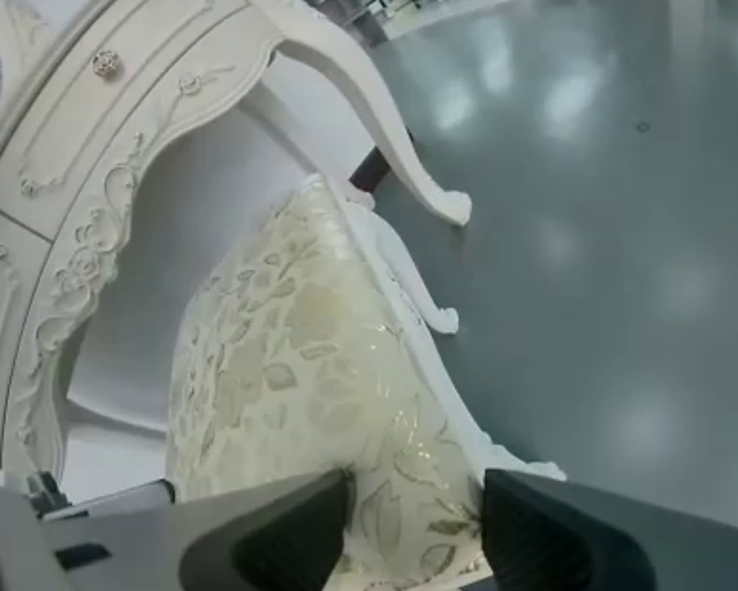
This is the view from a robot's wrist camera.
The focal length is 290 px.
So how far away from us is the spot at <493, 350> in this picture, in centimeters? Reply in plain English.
Relative to the camera, the spot at <493, 350> sits at a depth of 57.0 centimeters.
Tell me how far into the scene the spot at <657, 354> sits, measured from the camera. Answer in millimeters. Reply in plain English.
Seen from the camera, the spot at <657, 354> lies at a depth of 357 millimeters.
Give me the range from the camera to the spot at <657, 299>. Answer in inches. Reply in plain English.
The z-distance from the camera to the spot at <657, 299> is 15.1 inches.
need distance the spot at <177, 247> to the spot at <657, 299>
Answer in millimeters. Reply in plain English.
A straight line from the spot at <177, 247> to the spot at <657, 299> would be 1132 millimeters long.
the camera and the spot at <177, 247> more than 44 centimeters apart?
yep
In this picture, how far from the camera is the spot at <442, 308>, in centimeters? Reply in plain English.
From where the picture was taken, the spot at <442, 308> is about 67.8 centimeters away.
